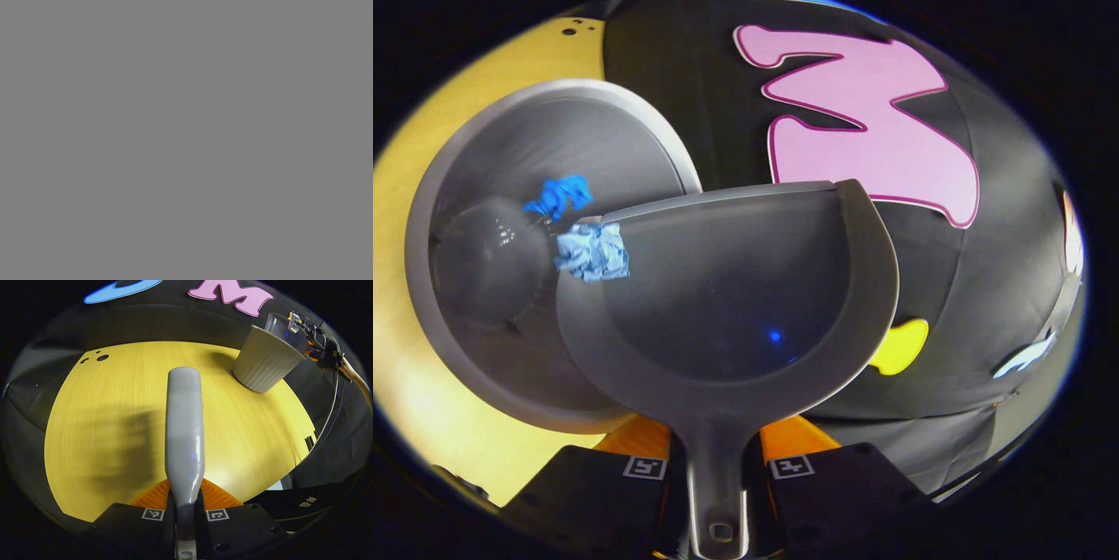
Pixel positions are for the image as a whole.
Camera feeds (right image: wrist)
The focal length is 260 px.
Operator: Report the depth value at the dustpan seen at (726, 303). Measure in centimetres. Round it.
Robot: 17
Operator: What is the Euclidean distance between the pale paper wad seen at (593, 251) and the dustpan seen at (726, 303), in centimetres? Round it.
Robot: 10
Operator: how far between the point at (571, 346) and the point at (808, 383)
Measure in centimetres. Round it.
Robot: 14
Operator: Which lies at a shorter distance from the camera: the point at (698, 253) or the point at (571, 346)?
Robot: point at (571, 346)
Operator: How long would a straight line from the point at (679, 440) to the point at (735, 341) be, in centimetres? Round it.
Robot: 8
